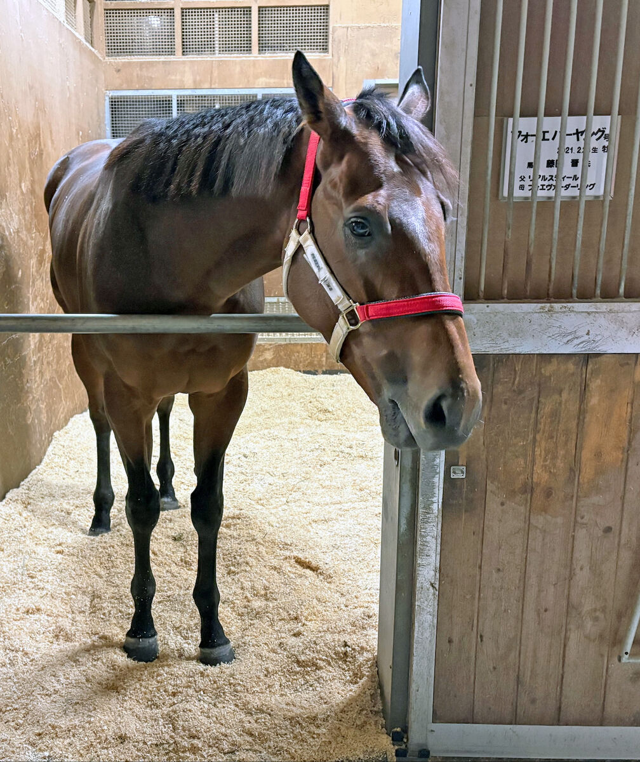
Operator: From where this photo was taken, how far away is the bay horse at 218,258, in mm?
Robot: Around 2532 millimeters.
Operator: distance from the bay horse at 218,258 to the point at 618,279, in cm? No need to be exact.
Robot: About 113 centimeters apart.
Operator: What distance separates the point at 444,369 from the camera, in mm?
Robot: Depth: 1972 millimeters.
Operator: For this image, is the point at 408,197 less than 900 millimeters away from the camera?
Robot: No
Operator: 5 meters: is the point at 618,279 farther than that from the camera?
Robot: No
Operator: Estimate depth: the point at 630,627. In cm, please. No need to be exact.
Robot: About 249 centimeters.
